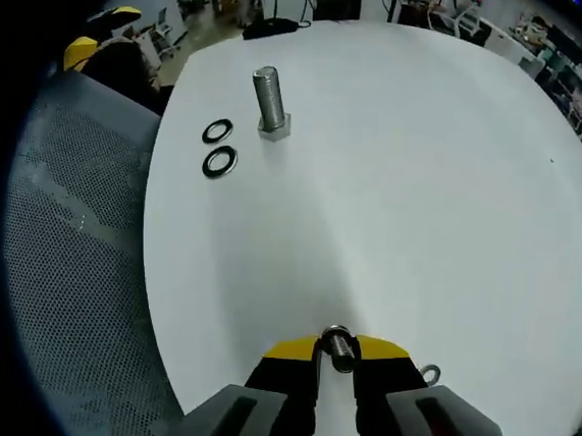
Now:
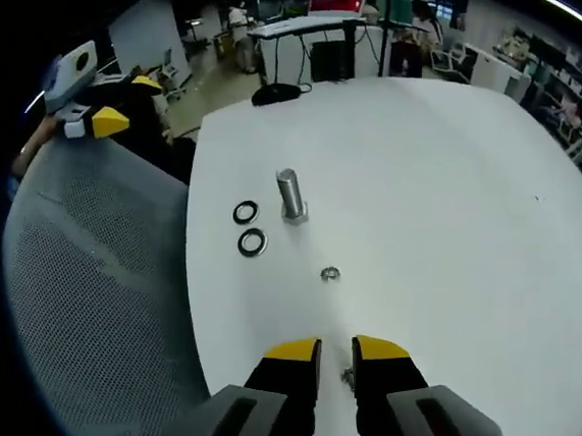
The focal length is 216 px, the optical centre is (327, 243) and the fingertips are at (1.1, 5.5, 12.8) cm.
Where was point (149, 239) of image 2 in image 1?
[118, 183]
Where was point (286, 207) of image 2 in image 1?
[264, 119]
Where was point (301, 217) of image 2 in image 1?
[281, 130]
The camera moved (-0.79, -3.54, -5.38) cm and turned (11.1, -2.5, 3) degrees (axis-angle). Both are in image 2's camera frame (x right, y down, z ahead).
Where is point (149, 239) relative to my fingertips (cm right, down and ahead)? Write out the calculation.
In image 1: (118, 183)
Lens distortion: too large to triangulate
Depth ≈ 20.8 cm
Right of the camera ≈ -23.0 cm
Down from the camera ≈ -0.4 cm
From the fingertips = (right, down, depth) - fingertips = (-23.0, -0.4, 20.8) - (1.1, 5.5, 12.8) = (-24.1, -5.9, 8.0) cm
Between the fingers? no
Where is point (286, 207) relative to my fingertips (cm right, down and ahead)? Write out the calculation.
In image 1: (264, 119)
Lens distortion: too large to triangulate
Depth ≈ 23.3 cm
Right of the camera = (x - centre x) · depth / focal length = (286 - 327) · 23.3 / 216 = -4.4 cm
Down from the camera = (y - centre y) · depth / focal length = (207 - 243) · 23.3 / 216 = -3.9 cm
From the fingertips = (right, down, depth) - fingertips = (-4.4, -3.9, 23.3) - (1.1, 5.5, 12.8) = (-5.5, -9.4, 10.5) cm
Between the fingers? no
